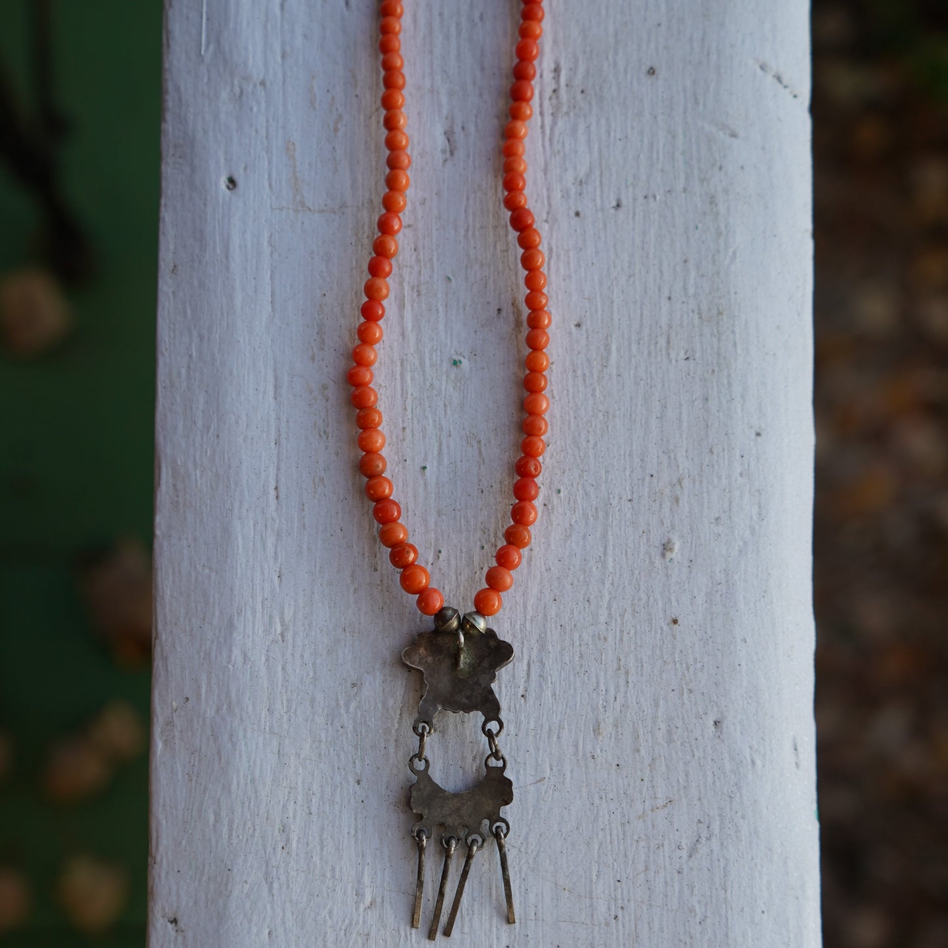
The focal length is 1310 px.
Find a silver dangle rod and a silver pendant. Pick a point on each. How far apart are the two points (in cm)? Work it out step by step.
Silver dangle rod: pixel (442, 887), depth ≈ 22.0 cm
Silver pendant: pixel (476, 807), depth ≈ 22.2 cm
Gap in the image plane ≈ 1.4 cm
Depth gap = 22.2 - 22.0 = 0.2 cm
Distance = √(gap in the image plane² + depth gap²) = √(1.4² + 0.2²) = 1.4 cm
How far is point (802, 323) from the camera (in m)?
0.237
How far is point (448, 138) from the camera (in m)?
0.240
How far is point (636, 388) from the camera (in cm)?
23.5
